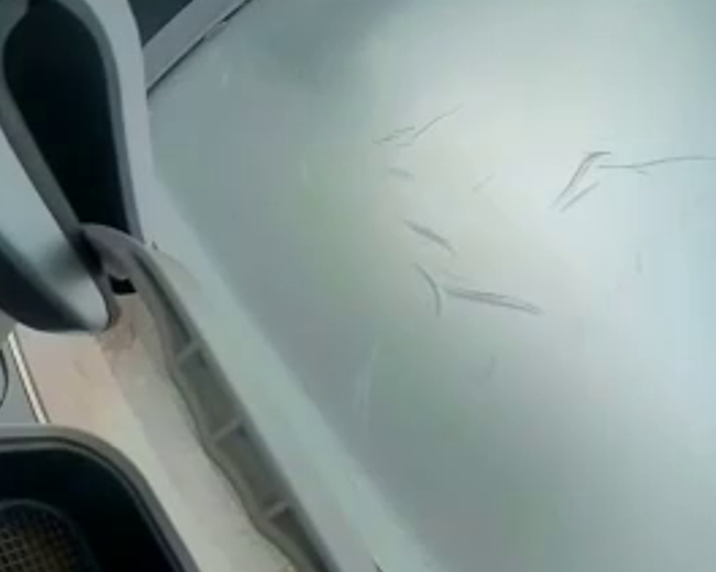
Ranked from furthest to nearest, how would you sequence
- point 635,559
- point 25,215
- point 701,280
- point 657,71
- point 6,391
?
point 6,391, point 657,71, point 701,280, point 635,559, point 25,215

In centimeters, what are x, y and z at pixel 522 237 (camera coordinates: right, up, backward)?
(14.2, 4.6, -35.2)

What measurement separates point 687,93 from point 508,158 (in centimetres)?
20.3

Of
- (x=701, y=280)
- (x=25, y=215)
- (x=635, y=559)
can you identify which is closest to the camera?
(x=25, y=215)

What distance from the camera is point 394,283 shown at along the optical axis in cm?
37.5

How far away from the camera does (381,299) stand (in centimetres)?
37.5

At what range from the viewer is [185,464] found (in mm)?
594

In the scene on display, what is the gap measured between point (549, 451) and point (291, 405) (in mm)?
240

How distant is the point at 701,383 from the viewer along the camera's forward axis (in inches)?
11.01

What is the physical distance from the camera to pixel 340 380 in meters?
0.37

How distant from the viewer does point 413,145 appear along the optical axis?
40.3 cm

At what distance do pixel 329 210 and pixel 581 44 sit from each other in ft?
1.02

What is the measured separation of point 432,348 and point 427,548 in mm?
183

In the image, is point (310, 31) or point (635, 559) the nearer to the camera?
point (635, 559)

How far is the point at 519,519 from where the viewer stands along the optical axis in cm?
29.5

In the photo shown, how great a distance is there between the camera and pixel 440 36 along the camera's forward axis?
42.9 cm

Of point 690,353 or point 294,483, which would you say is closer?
point 294,483

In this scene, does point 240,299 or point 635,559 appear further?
point 240,299

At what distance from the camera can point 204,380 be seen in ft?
0.32

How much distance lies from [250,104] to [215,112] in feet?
0.17

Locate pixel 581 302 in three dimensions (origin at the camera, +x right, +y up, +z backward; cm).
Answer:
(18.9, -0.7, -32.5)

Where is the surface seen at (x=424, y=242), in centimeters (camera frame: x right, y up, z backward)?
(6.0, 4.0, -37.6)

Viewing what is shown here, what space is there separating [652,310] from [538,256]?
109 millimetres
